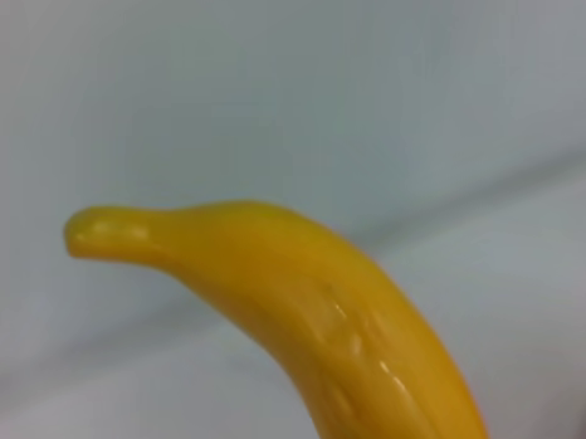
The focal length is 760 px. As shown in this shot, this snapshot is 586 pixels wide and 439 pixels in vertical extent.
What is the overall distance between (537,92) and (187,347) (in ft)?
1.122

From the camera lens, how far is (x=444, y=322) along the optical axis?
52.5cm

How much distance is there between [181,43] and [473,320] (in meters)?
0.276

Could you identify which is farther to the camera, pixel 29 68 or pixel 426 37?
pixel 426 37

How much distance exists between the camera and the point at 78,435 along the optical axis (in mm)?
433

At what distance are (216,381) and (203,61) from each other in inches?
7.85

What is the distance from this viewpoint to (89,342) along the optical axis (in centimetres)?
46.0

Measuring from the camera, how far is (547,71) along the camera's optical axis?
0.611 metres

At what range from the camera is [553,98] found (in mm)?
637

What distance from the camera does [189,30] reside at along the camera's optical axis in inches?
15.54

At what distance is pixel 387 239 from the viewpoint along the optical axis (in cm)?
58.8

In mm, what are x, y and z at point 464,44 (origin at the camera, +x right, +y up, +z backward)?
(117, 120, -535)

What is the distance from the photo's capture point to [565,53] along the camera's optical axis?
61.2cm

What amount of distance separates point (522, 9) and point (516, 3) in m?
0.010

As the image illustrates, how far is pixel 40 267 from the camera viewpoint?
16.54 inches

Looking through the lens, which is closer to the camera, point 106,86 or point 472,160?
point 106,86

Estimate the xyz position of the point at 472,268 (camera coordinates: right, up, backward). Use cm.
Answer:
(13.1, -3.6, -57.8)

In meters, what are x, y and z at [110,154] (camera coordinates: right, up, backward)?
(-0.098, 0.035, -0.406)

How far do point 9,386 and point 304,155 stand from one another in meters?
0.230

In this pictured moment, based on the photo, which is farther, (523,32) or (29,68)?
(523,32)

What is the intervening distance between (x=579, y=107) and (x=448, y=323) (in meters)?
0.257
